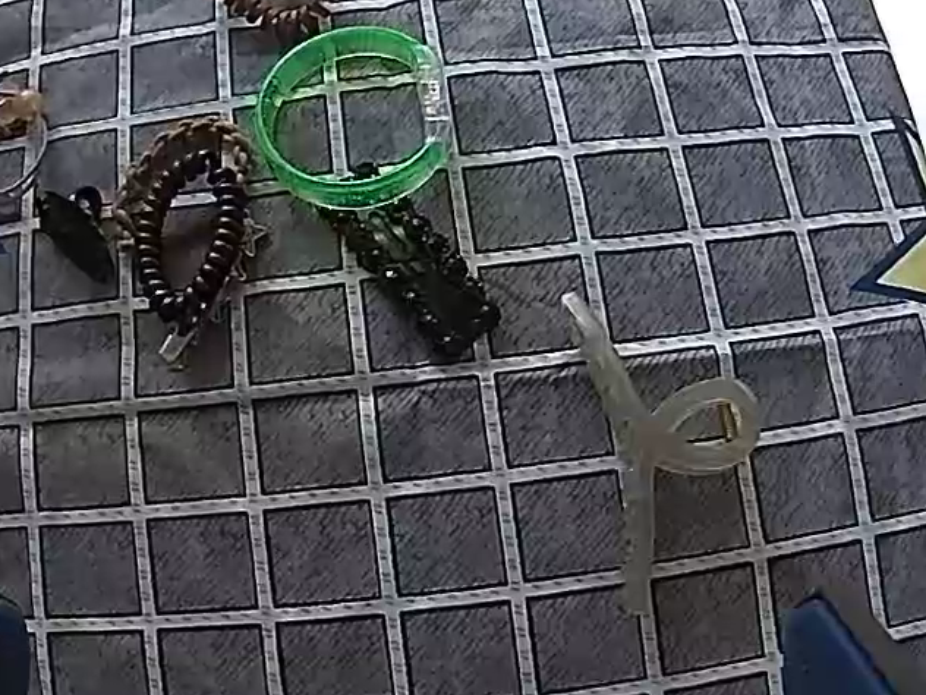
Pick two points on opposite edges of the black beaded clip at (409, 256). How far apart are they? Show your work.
Real size: about 6.4 cm
Endpoints: (368, 209), (479, 337)
Size in the image = sqrt((479 - 368)^2 + (337 - 209)^2) = 169 px
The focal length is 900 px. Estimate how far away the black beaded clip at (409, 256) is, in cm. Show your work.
Distance from the camera = focal length * real size / size in the image = 900 * 6.4 / 169 = 34.1 cm
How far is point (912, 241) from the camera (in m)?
0.319
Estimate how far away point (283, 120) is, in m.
0.349
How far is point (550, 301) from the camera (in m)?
0.324
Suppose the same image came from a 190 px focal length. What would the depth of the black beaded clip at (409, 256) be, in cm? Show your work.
Distance from the camera = focal length * real size / size in the image = 190 * 6.4 / 169 = 7.2 cm
